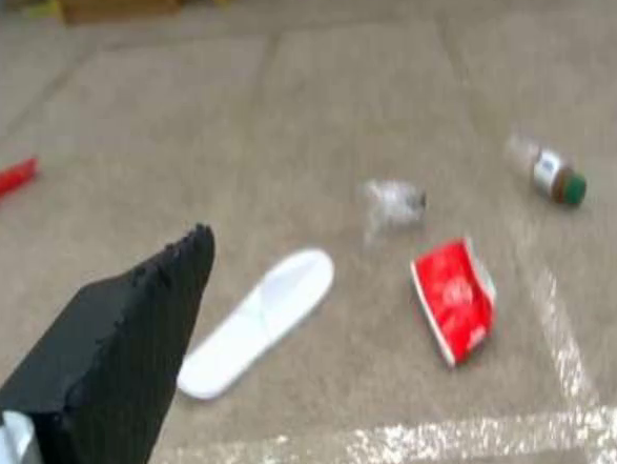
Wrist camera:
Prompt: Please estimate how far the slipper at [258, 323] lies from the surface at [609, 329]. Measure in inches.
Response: Just about 19.8 inches.

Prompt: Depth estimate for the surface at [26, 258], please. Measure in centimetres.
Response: Around 101.4 centimetres.

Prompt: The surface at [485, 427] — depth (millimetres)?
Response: I'd say 593 millimetres.

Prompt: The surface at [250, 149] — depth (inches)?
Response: I'd estimate 46.4 inches.

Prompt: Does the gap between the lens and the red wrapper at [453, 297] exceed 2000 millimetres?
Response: No

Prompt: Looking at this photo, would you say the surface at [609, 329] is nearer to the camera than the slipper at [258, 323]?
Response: Yes

